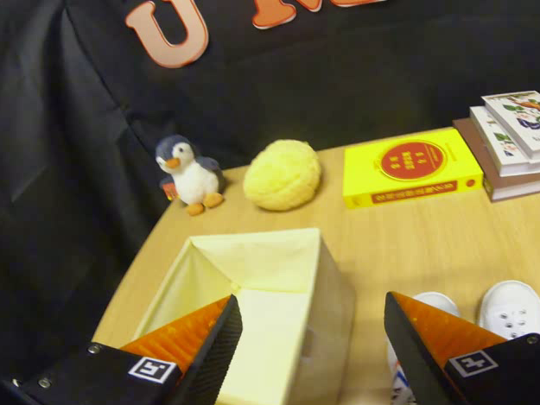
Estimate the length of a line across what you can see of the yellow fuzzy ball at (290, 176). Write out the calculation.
Real size ≈ 15.4 cm
Edges: (247, 168), (321, 183)
Size in the image = sqrt((321 - 247)^2 + (183 - 168)^2) = 76 px
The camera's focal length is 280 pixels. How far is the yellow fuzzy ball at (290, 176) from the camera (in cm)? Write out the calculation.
Distance = focal length * real size / size in the image = 280 * 15.4 / 76 = 56.7 cm
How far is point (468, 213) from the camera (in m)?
0.43
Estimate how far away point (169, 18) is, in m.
0.66
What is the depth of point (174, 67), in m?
0.79
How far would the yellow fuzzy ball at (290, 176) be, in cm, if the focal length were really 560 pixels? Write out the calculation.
Distance = focal length * real size / size in the image = 560 * 15.4 / 76 = 113.5 cm
